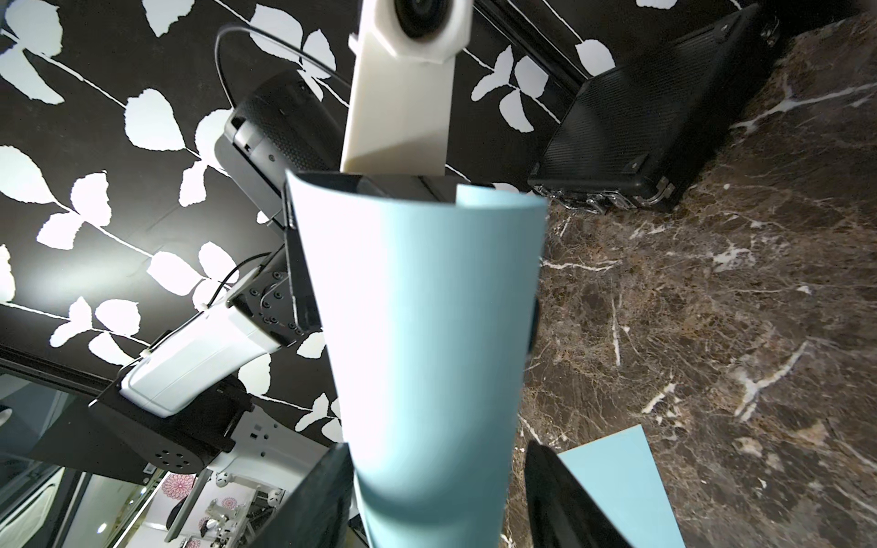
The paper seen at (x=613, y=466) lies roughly 29.8 cm from the fingertips.
